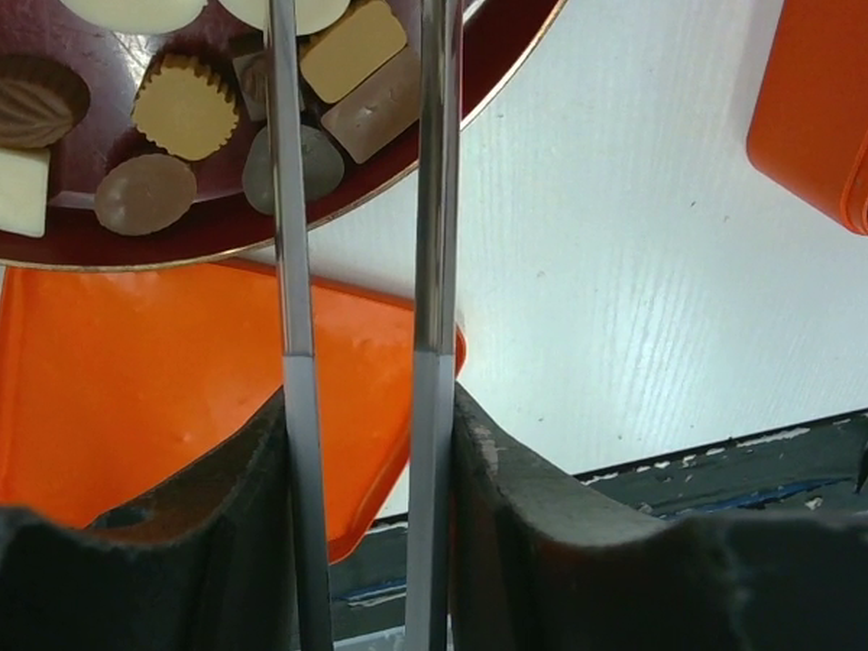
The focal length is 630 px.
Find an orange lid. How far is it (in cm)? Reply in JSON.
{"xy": [138, 353], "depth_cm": 25.7}
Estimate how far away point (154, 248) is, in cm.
20.9
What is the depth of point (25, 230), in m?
0.20
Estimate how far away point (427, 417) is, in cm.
10.9
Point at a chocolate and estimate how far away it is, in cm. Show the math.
Position in the image: (23, 96)
Edge pixels: (18, 146), (23, 56)
Apparent span = √((23 − 18)² + (146 − 56)²) = 90 px
Actual span ≈ 2.6 cm
Distance from the camera = focal length × actual span / apparent span = 630 × 2.6 / 90 = 18.2 cm
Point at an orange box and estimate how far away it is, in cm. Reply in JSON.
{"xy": [867, 135], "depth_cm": 19.6}
